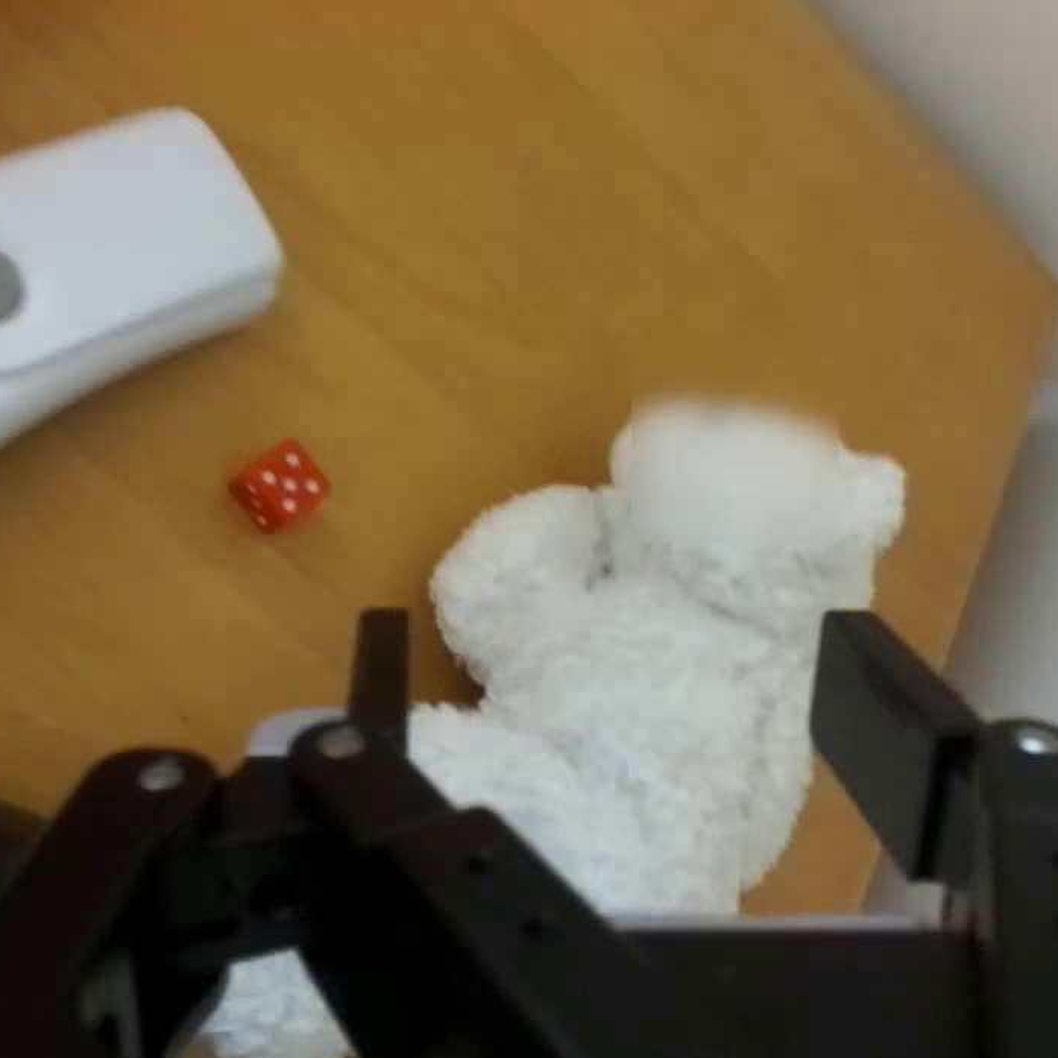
Question: A guess about which side of the white toy bear at 670,700 the red die at 278,486 is on turned out correct. Which side was guessed, left or right?
Answer: left

Question: In a pixel editor, which arrow, right or left, would you hold to drag a marker placed on the red die at 278,486 over to the white toy bear at 670,700?
Answer: right

Question: Scanning this photo from top to bottom, which of the red die at 278,486 or the white toy bear at 670,700 do you reach last?
Answer: the white toy bear

Question: Sliding a ruler held flat across the picture from its top edge downward, which of the white toy bear at 670,700 or the red die at 278,486 does the ruler reach first?
Answer: the red die

